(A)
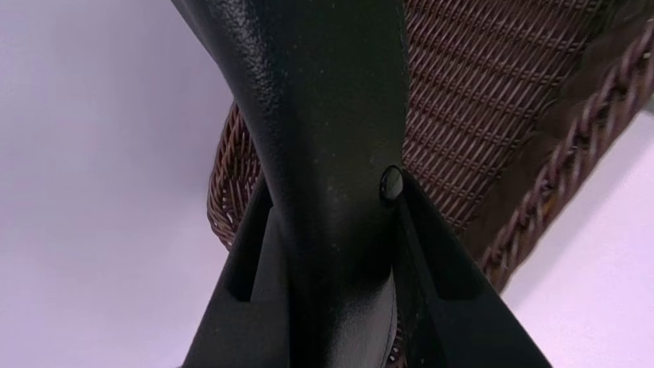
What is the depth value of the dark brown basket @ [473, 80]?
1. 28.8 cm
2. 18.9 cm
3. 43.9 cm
1.
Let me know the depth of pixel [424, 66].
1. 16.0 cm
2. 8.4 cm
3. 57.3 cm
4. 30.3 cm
4.
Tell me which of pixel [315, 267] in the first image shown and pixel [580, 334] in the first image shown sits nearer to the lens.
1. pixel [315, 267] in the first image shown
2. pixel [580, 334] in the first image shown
1.
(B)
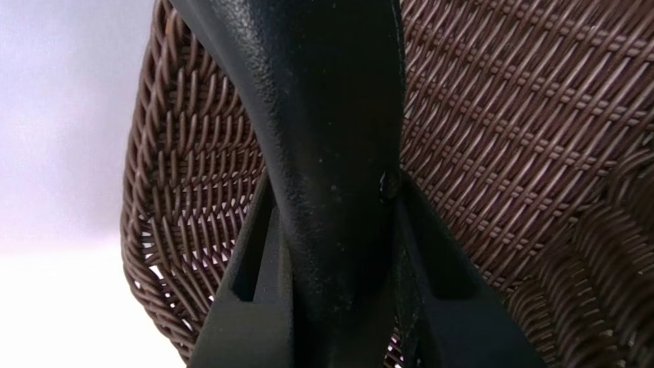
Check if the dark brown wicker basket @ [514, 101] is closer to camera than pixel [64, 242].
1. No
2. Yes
2.
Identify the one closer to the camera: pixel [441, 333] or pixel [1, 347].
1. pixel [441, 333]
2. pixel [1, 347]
1.
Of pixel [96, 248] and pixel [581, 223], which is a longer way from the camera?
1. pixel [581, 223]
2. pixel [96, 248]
2.
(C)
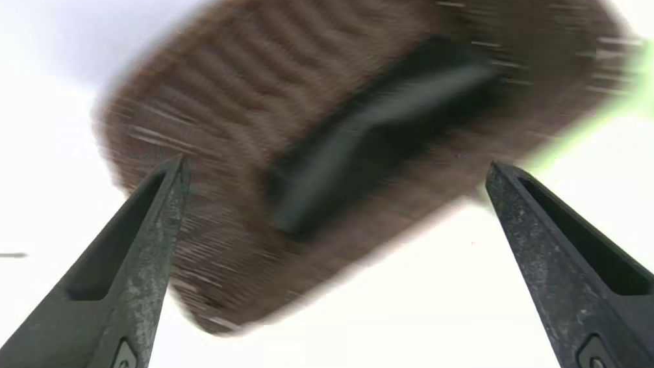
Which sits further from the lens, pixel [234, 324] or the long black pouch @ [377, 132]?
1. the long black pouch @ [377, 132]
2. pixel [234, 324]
1.
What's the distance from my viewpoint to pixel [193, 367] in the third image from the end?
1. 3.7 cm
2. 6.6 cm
2.
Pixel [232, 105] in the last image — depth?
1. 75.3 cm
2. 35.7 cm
2.
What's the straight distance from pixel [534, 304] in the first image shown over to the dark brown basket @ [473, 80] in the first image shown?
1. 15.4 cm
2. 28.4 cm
1.
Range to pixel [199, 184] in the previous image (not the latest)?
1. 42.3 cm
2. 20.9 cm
2.
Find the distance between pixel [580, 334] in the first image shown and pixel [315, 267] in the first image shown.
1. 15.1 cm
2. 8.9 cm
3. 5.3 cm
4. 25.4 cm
4.
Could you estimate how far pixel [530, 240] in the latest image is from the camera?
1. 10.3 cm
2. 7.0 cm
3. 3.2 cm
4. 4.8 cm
1.
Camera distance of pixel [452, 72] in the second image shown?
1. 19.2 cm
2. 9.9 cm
1.
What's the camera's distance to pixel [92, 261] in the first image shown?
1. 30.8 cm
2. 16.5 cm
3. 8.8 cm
1.
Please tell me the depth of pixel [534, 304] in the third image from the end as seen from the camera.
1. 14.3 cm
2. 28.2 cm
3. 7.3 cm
2.
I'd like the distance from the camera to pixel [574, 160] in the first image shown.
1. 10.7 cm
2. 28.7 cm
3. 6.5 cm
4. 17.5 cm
4.
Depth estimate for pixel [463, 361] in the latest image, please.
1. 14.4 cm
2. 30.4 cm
2.
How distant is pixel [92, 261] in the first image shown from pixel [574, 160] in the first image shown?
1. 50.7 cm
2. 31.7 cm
2.
